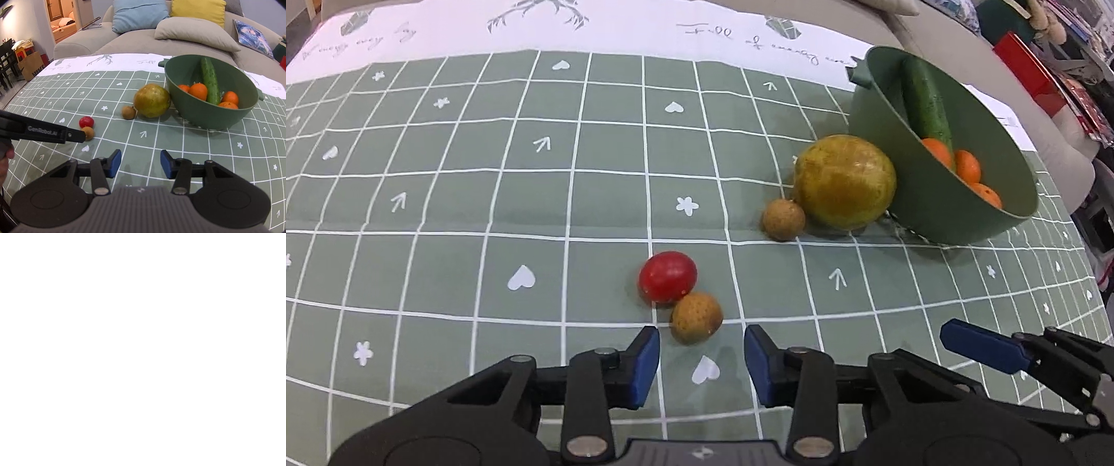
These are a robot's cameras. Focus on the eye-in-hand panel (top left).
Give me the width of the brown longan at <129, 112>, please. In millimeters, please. The true width of the brown longan at <129, 112> is 28 millimeters.
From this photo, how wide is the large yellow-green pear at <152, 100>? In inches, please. The large yellow-green pear at <152, 100> is roughly 2.6 inches across.
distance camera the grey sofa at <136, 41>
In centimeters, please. Relative to the camera, the grey sofa at <136, 41> sits at a depth of 61.6 centimeters.
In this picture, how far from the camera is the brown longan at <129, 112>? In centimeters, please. Measured from the camera, the brown longan at <129, 112> is 25.4 centimeters away.
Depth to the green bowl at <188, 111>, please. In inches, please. In this image, the depth of the green bowl at <188, 111> is roughly 8.4 inches.
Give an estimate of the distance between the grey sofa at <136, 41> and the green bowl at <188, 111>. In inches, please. In the real scene, the grey sofa at <136, 41> and the green bowl at <188, 111> are separated by 22.7 inches, point to point.
